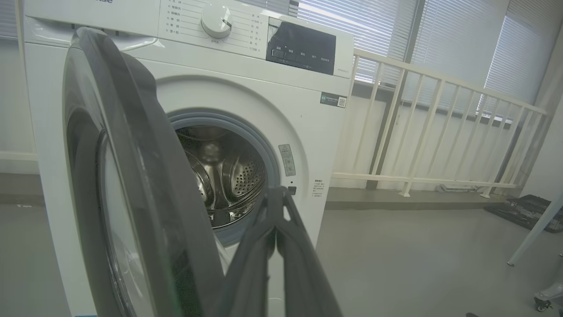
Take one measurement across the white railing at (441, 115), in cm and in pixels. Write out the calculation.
True size ≈ 80.2 cm
Edge pixels: (424, 183), (451, 78)
Size in pixels = sqrt((451 - 424)^2 + (183 - 78)^2) = 108 px
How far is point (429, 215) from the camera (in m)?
1.588
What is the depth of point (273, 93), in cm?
44.8
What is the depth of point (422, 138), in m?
1.619
